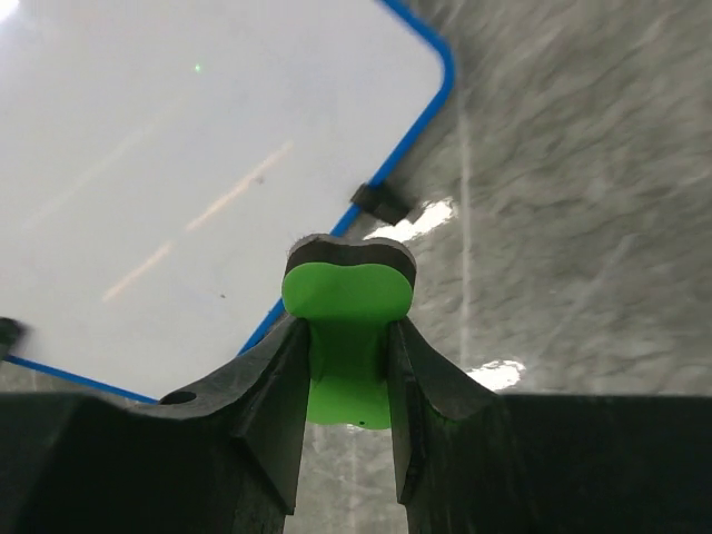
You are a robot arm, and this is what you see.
> What's the camera's distance to the point at 523,316? (Unit: inches) Roughly is fine. Answer in a sentence.
Its depth is about 10 inches.
> Is the point at 292,374 nearer to the point the photo was taken from than the point at 574,152? Yes or no?
yes
> Based on this photo, what's the distance between the point at 523,316 and the point at 270,394? (Unit: inches) Roughly is fine. Tell me briefly.
8 inches or so.
> what is distance of the point at 432,237 to the camera
(Unit: inches) Roughly is fine. Tell me briefly.
Depth: 10 inches.
> Depth to the point at 205,289, please. (Unit: inches) Roughly is fine. Tell me briefly.
About 10 inches from the camera.
